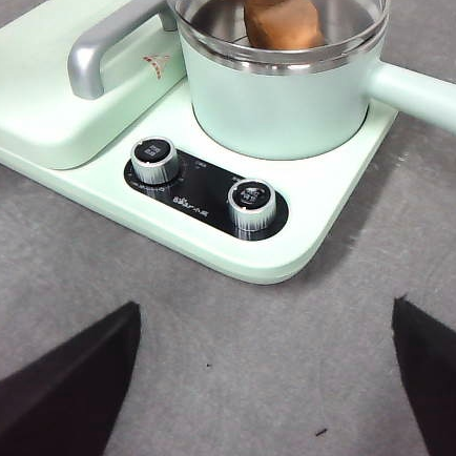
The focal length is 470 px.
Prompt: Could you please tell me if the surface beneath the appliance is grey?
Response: Yes, it is grey.

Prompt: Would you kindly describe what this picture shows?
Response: A pale green cooking appliance with two control knobs, a covered section and a pot holding a brown object sits on a grey surface, with dark gripper fingers at the lower edges.

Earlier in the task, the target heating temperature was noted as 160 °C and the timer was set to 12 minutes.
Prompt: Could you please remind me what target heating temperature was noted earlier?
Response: 160 °C

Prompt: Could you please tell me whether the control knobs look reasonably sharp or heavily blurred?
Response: Reasonably sharp

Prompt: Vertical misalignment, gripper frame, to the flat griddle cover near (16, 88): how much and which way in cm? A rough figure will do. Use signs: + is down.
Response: -2

